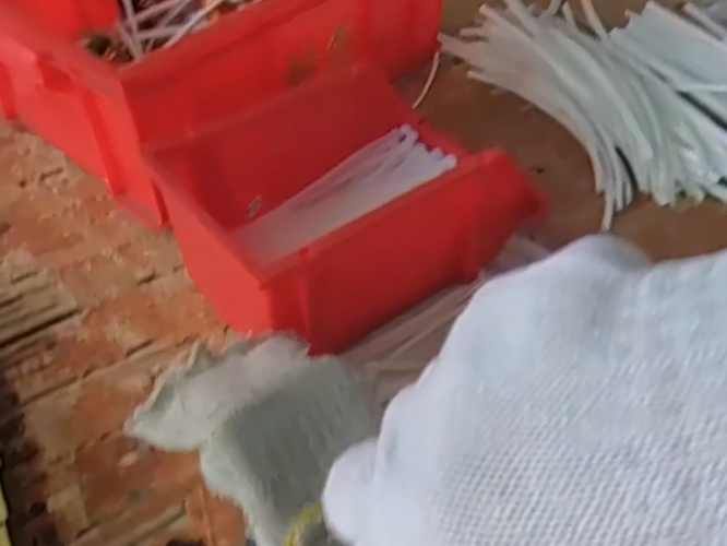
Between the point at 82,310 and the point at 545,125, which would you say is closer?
the point at 82,310

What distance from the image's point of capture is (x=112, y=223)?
0.59m

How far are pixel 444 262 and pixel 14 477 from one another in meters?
0.31

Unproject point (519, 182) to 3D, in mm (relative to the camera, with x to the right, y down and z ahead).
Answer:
(109, -63, 496)

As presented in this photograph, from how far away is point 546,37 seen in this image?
716 mm

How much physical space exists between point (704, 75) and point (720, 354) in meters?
0.67

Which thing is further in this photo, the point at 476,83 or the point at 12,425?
the point at 476,83

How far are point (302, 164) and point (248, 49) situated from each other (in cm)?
9.7

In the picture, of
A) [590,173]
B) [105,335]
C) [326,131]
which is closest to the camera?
[105,335]

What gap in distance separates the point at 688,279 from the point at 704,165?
546 millimetres

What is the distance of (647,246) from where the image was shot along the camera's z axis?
55.1 centimetres

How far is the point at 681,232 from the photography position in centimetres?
56.6

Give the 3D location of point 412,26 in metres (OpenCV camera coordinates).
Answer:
(0.050, -0.253, 0.729)

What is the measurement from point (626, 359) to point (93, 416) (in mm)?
408

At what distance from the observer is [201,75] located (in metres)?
0.53

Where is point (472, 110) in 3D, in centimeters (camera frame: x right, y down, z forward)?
(11.0, -16.4, 71.6)

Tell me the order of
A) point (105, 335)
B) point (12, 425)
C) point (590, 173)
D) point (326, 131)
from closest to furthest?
point (12, 425)
point (105, 335)
point (326, 131)
point (590, 173)

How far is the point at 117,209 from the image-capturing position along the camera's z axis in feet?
1.97

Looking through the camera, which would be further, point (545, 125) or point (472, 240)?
point (545, 125)

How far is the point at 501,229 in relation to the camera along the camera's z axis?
52.1 cm

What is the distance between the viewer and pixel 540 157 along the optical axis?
65.7 centimetres

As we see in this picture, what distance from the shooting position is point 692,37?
0.72 metres

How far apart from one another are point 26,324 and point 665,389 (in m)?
0.50
